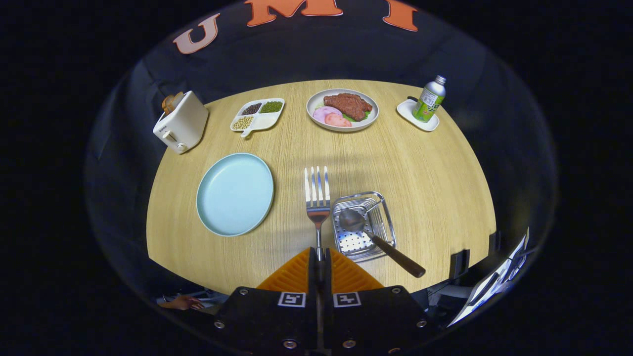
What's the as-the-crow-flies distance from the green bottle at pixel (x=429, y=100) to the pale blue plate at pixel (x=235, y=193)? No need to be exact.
That's roughly 0.57 metres.
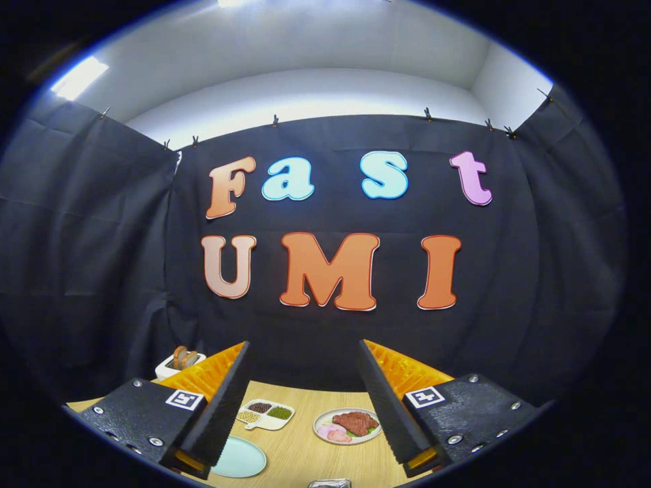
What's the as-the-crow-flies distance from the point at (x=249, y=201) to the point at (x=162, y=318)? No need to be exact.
That's roughly 0.87 metres.
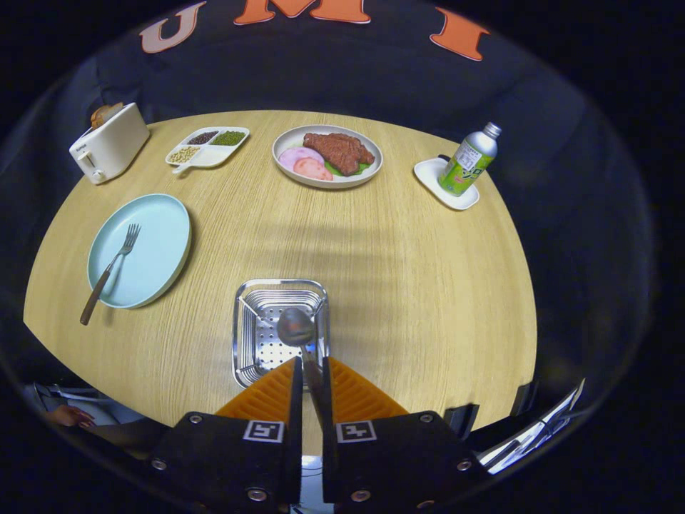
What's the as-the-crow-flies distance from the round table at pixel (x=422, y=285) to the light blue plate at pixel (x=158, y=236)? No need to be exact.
That's roughly 0.40 metres.
